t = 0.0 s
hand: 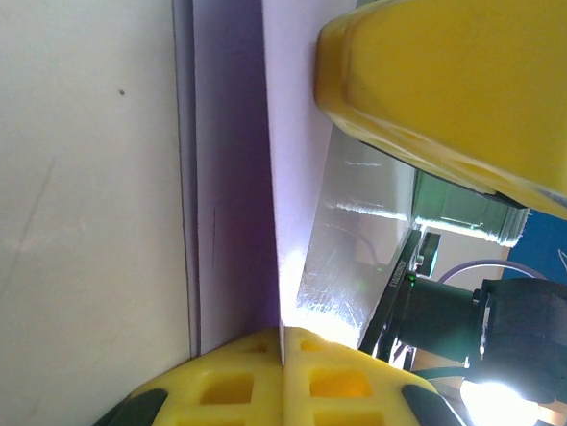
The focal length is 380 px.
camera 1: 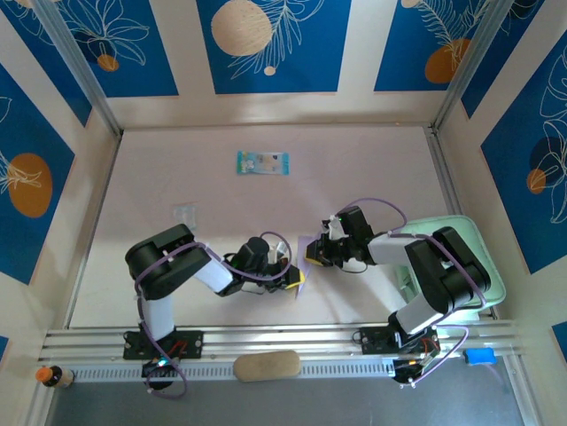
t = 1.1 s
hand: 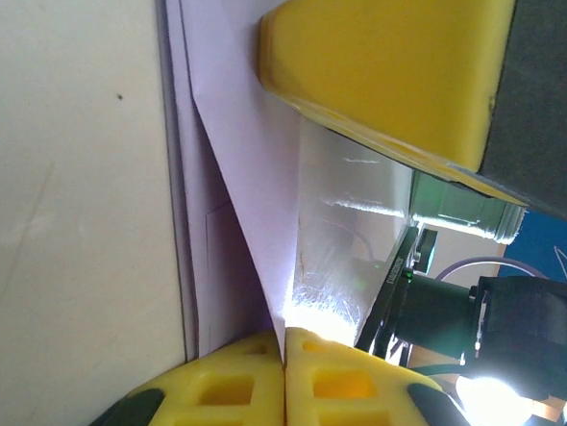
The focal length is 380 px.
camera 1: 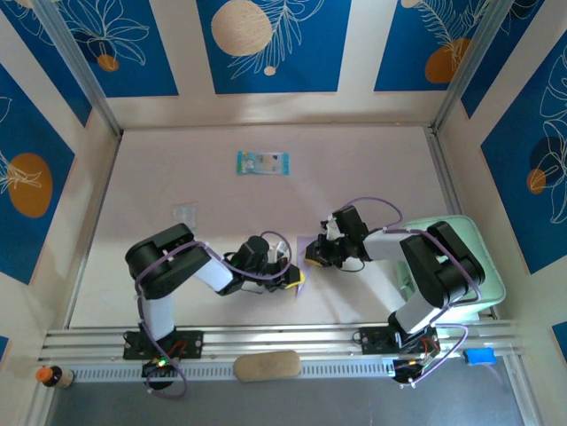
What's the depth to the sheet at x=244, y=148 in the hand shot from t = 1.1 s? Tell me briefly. Around 75 mm.
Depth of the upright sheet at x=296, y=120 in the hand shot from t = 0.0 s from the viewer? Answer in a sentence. That's 71 mm.
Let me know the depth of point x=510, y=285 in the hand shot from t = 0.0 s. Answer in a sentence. I'd say 304 mm.
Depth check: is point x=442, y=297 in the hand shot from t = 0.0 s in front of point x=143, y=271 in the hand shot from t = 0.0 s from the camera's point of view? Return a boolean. false
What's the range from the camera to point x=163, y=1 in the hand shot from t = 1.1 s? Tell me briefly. Around 52 mm.
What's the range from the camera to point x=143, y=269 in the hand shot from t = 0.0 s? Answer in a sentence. Point x=143, y=269 in the hand shot from t = 0.0 s sits about 60 mm away.
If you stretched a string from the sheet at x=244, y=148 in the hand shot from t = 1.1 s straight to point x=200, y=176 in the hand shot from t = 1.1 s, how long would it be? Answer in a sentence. The distance is about 13 mm.
